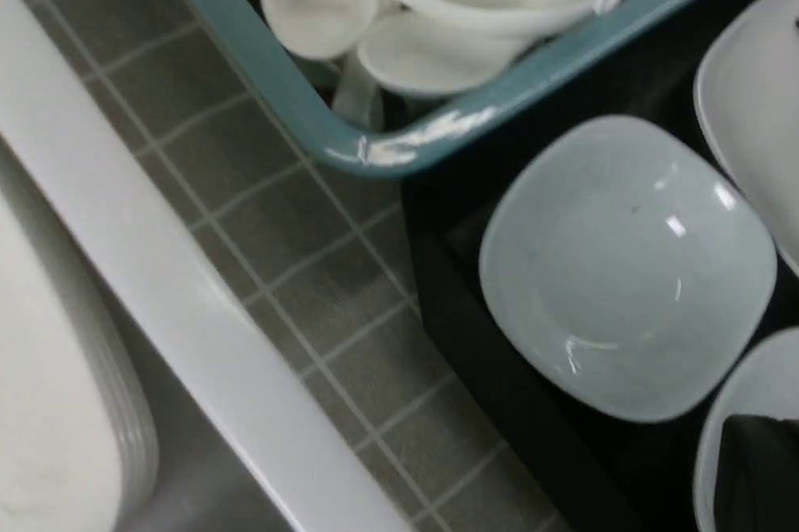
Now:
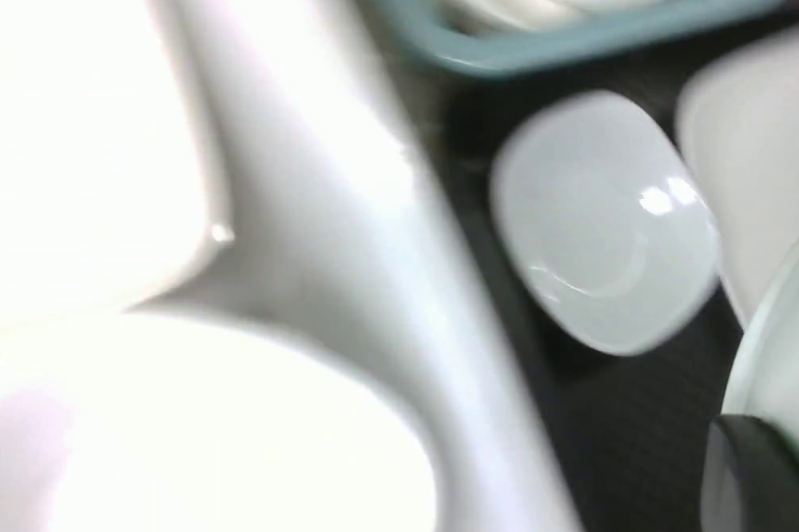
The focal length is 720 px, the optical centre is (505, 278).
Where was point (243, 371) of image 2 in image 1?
out of view
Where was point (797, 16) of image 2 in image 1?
out of view
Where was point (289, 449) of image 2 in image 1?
out of view
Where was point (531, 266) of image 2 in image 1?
[547, 332]
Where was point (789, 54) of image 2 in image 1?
out of view
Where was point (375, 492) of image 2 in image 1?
out of view
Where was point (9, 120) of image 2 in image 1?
out of view
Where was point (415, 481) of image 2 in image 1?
out of view
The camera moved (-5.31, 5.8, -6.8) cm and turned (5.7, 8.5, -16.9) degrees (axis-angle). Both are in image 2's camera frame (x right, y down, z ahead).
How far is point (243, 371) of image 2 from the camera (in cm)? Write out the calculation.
Same point in image 1: out of view, so can't triangulate
Depth by eye ≈ 19.2 cm
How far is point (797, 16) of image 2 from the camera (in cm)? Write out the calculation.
Same point in image 1: out of view, so can't triangulate
Depth by eye ≈ 48.9 cm
